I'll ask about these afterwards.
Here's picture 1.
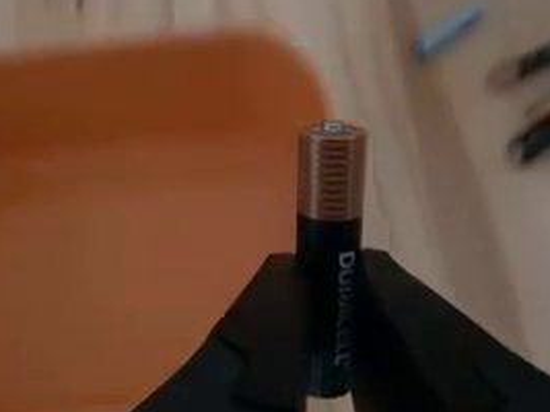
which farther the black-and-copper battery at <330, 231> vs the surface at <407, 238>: The surface at <407, 238>.
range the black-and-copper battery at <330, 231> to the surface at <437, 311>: 2.1 centimeters.
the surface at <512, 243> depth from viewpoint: 30.7 centimeters.
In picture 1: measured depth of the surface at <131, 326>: 30.0 centimeters.
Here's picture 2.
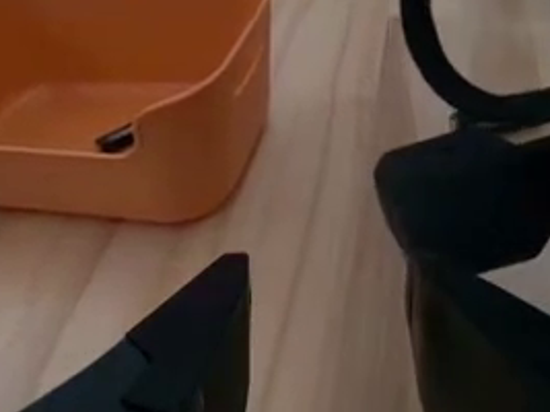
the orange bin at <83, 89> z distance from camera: 43.0 centimeters.
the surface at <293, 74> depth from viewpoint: 42.0 centimeters.
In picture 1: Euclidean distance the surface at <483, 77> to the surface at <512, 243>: 8.6 centimeters.
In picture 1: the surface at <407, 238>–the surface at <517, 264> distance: 5.1 centimeters.
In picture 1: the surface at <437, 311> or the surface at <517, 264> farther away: The surface at <517, 264>.
